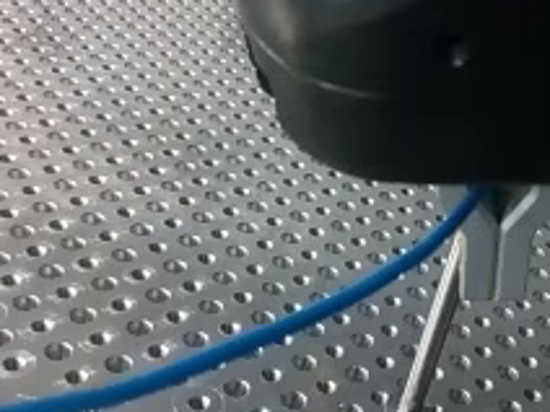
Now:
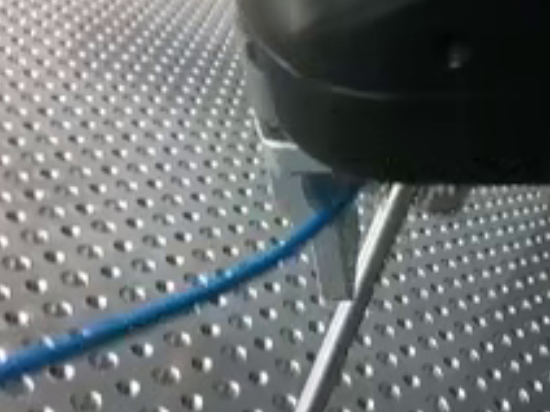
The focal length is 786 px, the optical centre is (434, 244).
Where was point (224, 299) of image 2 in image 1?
[358, 264]
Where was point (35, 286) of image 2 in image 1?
[205, 258]
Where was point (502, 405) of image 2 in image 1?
out of view
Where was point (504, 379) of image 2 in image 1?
out of view
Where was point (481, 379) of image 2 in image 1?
out of view
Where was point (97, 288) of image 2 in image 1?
[254, 258]
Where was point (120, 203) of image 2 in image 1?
[269, 184]
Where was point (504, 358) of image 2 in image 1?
out of view
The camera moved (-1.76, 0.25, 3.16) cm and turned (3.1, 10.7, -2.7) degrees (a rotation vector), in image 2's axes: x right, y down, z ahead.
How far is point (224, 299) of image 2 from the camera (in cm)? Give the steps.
Same point in image 1: (358, 264)
Lens distortion: small
Without the rotation = (358, 264) rotated by (-3.1, -10.7, 2.7) degrees = (203, 301)
Parallax in x = 203 - 224 = -21 px
Pixels from centre = 203 - 434 = -231 px
Depth = (focal length * move right - pixels from centre * move ahead) / parallax = (786 * (-1.76) - (-231) * 3.16) / (-21) = (-1383.36 - (-729.96)) / (-21) = -653.4 / (-21) = 31.1 cm
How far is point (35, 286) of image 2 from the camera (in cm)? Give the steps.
Same point in image 1: (205, 258)
Lens distortion: small
Without the rotation = (205, 258) rotated by (-3.1, -10.7, 2.7) degrees = (32, 288)
Parallax in x = 32 - 35 = -3 px, too small to triangulate
Depth by eye ~ 27.7 cm
